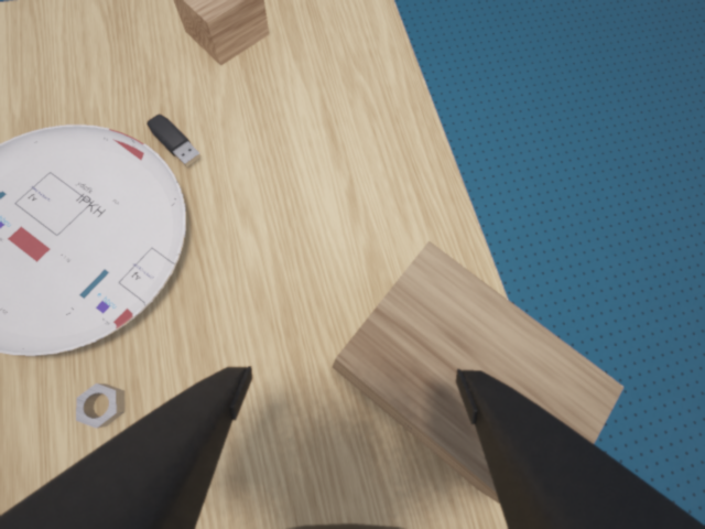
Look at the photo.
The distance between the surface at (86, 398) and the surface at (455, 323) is 19.0 centimeters.
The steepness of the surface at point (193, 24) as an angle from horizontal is 90°.
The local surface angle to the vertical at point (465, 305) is 90°.
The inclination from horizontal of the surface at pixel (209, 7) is 0°.
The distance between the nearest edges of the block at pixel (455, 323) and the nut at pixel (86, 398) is 11.3 centimeters.
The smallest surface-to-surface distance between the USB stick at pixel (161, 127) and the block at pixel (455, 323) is 15.1 centimeters.
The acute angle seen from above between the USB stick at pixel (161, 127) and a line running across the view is 45°.
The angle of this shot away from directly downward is 18°.
